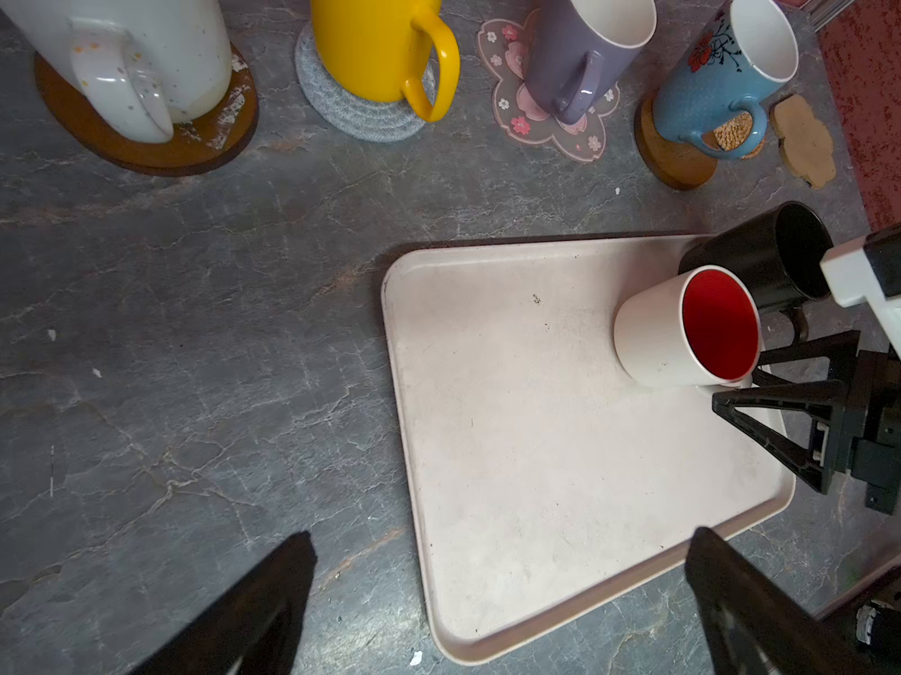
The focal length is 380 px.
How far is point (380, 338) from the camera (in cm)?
27.5
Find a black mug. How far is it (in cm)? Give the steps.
Location: (765, 257)
Endpoints: (748, 289), (796, 201)
Apparent span = √((796 − 748)² + (289 − 201)²) = 100 px
Physical span ≈ 8.3 cm
Distance = focal length × physical span ÷ apparent span = 380 × 8.3 ÷ 100 = 31.5 cm
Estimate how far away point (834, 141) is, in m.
0.557
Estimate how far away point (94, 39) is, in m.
0.157
